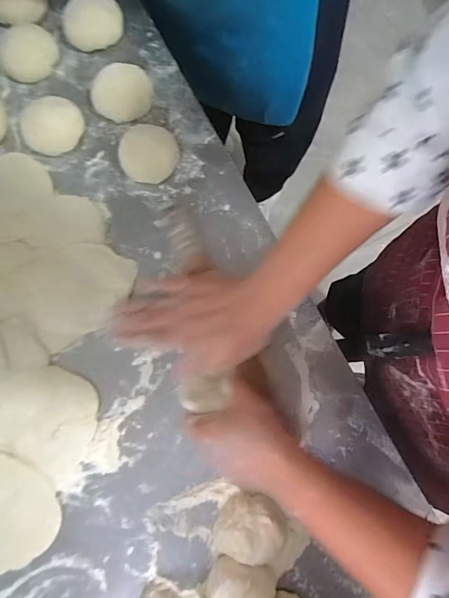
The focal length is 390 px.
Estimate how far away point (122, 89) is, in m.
0.450
